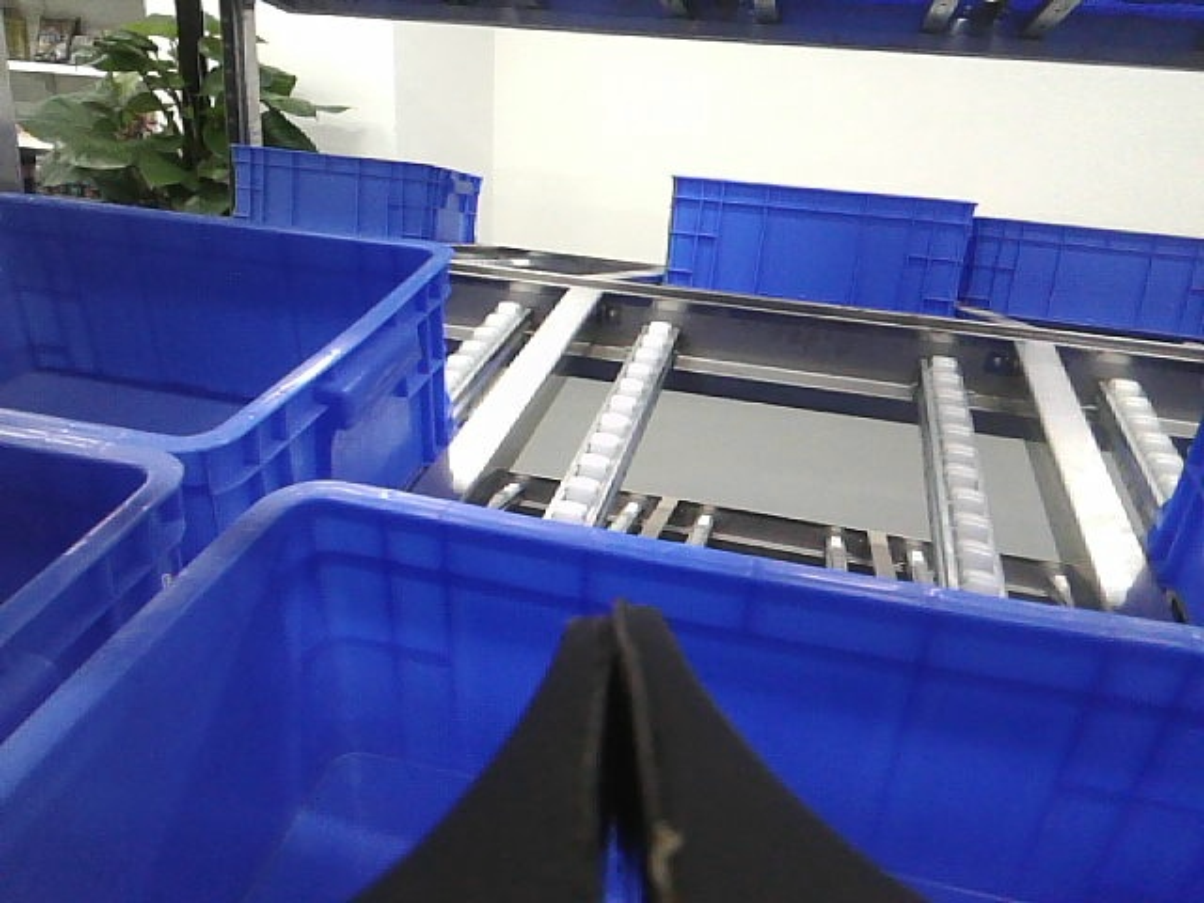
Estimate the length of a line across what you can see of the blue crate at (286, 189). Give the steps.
Real size ≈ 48.1 cm
Opposite edges: (236, 184), (475, 208)
Apparent size = √((475 − 236)² + (208 − 184)²) = 240 px
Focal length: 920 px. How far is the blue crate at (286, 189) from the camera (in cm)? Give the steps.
Depth = focal length × real size ÷ apparent size = 920 × 48.1 ÷ 240 = 184.4 cm
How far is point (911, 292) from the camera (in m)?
1.389
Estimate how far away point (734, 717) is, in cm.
41.3
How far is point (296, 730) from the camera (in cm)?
44.6
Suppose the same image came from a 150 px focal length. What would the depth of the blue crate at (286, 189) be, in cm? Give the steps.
Depth = focal length × real size ÷ apparent size = 150 × 48.1 ÷ 240 = 30.1 cm
